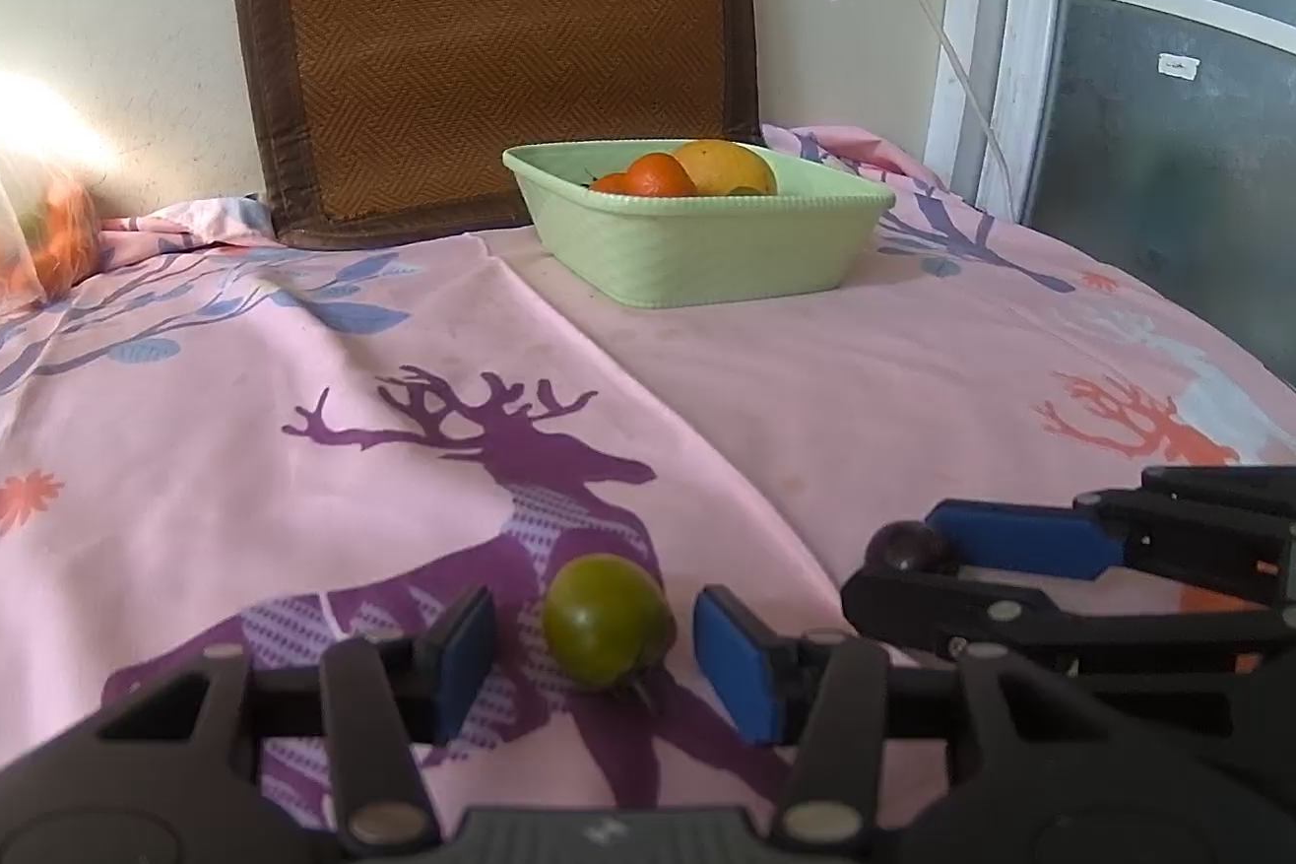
**Question:** Does reaching the small green fruit at (607,616) with the camera take a longer move than reaching the yellow fruit at (722,166)? Answer in JSON.
**Answer:** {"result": "no"}

**Question:** Which of the yellow fruit at (722,166) or the small green fruit at (607,616) survives longer if the picture is cropped downward from its top? Answer in JSON.
**Answer:** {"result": "the small green fruit"}

**Question:** Would the yellow fruit at (722,166) need a longer hook than the small green fruit at (607,616) to pull it in to the camera? Answer in JSON.
**Answer:** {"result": "yes"}

